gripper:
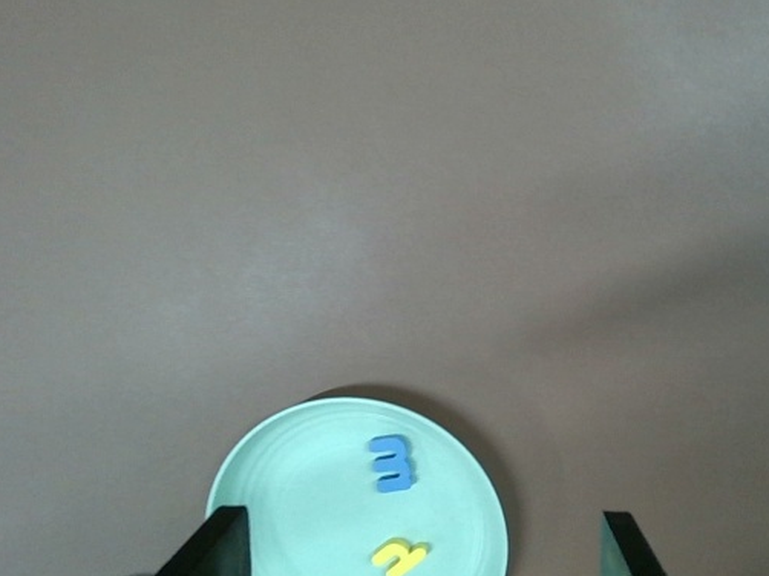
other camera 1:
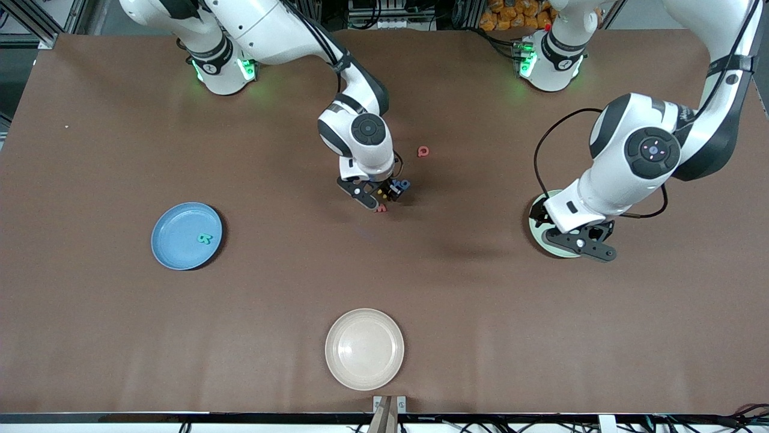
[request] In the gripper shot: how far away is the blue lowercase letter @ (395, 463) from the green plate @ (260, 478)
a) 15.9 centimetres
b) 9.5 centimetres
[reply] b
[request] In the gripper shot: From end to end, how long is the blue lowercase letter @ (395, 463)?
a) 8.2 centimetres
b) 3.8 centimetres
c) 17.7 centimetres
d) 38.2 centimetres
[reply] b
